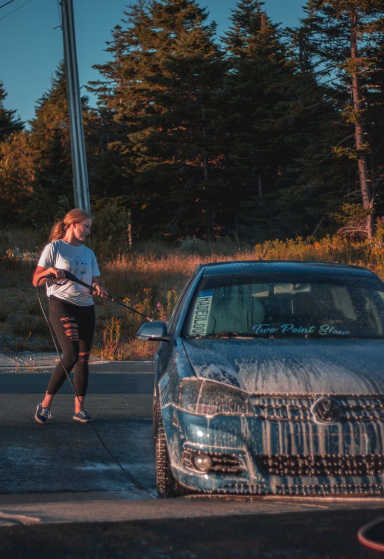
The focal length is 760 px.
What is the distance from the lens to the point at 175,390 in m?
4.31

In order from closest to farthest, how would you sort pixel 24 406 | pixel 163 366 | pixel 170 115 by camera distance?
pixel 163 366, pixel 24 406, pixel 170 115

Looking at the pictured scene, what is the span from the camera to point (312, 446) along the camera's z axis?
3.90 meters

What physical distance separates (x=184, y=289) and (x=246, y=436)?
238 centimetres

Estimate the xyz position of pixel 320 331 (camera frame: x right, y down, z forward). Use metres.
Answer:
(0.86, 0.35, 5.11)

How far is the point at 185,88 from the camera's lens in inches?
1796

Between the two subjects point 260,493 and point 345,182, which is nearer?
point 260,493

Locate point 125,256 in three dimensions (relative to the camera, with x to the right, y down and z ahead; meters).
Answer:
(-1.82, -0.63, 20.86)

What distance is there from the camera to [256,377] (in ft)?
13.6

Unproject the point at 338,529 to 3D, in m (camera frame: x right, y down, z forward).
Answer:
(0.69, 1.17, 3.58)

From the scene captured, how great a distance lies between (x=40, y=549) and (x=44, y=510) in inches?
23.1

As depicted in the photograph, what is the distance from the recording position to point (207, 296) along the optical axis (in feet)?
17.9

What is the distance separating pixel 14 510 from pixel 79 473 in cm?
143

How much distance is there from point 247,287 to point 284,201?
108ft

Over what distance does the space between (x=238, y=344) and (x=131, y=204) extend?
4414 centimetres

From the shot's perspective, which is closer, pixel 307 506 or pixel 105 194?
pixel 307 506

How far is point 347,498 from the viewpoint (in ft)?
12.8

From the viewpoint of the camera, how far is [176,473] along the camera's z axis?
4.18 metres

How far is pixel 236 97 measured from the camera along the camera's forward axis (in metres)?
43.1

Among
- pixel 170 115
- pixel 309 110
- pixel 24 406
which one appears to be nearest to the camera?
pixel 24 406

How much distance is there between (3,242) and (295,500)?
19.6 metres

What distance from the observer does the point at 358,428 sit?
155 inches
